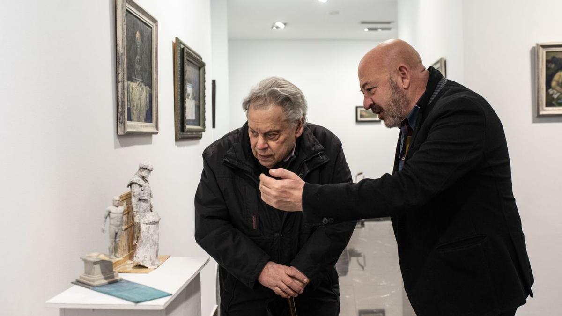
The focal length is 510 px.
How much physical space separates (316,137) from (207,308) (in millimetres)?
2764

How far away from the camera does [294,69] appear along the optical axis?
11.7 meters

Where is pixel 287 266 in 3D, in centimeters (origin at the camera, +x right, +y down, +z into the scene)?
(3, 47, 221)

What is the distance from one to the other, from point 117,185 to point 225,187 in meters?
0.73

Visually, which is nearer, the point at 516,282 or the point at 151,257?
the point at 516,282

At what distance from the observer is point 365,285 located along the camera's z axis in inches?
219

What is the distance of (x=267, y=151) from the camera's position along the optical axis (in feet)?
6.96

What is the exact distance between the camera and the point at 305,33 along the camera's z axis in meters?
10.8

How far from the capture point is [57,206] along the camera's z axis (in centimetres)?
202

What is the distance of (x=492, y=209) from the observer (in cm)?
172

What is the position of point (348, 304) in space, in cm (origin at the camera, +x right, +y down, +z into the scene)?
(66, 143, 495)

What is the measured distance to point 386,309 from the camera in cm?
479

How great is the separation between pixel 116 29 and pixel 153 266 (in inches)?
48.7

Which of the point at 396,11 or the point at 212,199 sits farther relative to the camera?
the point at 396,11

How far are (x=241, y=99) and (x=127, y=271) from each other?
961cm

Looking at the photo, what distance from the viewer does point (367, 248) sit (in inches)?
295

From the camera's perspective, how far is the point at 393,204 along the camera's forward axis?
1629mm

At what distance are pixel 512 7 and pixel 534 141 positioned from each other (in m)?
1.13

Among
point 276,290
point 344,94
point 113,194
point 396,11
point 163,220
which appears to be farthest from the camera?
point 344,94

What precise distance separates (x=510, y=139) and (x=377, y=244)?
3806 millimetres

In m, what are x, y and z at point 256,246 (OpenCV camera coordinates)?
(-0.11, 0.38, 2.17)

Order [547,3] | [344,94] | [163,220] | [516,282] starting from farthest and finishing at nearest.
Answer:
[344,94] > [547,3] > [163,220] > [516,282]

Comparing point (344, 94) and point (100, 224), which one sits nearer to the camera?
point (100, 224)
